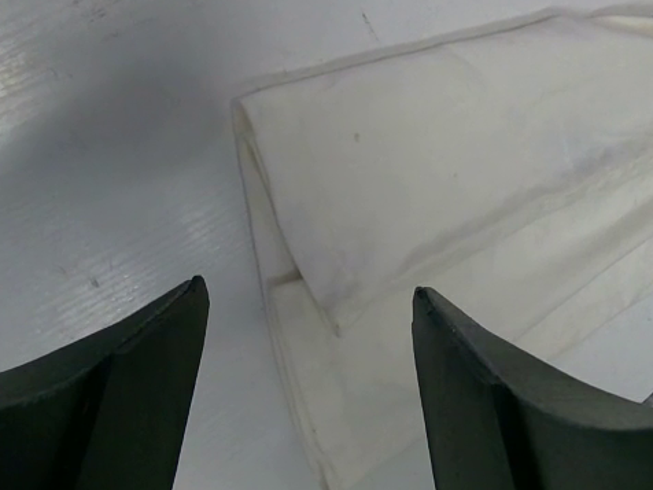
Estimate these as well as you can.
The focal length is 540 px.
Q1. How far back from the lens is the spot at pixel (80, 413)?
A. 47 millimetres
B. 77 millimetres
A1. B. 77 millimetres

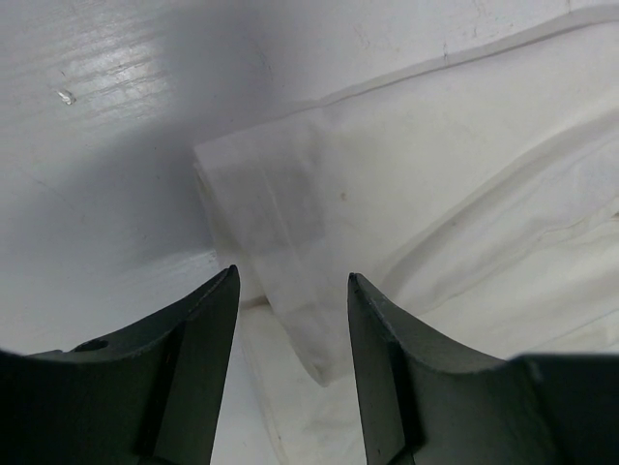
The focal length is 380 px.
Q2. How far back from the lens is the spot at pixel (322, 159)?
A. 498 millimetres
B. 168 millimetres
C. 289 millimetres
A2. B. 168 millimetres

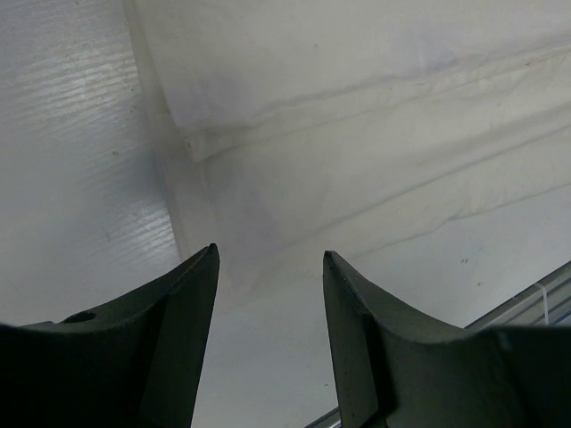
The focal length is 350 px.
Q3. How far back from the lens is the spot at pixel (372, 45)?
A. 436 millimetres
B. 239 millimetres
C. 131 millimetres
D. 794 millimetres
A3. B. 239 millimetres

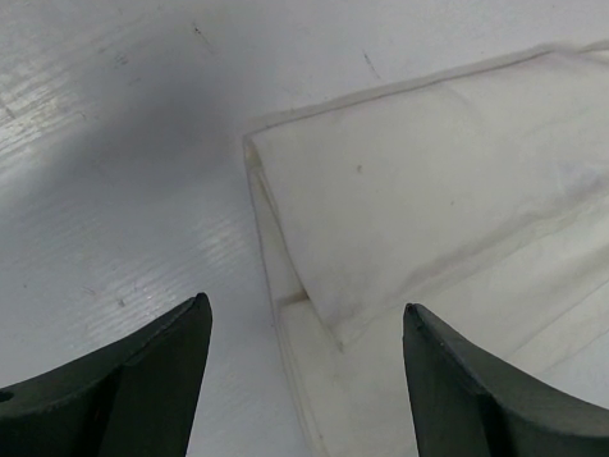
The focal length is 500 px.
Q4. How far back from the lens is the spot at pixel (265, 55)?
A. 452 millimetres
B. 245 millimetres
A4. B. 245 millimetres

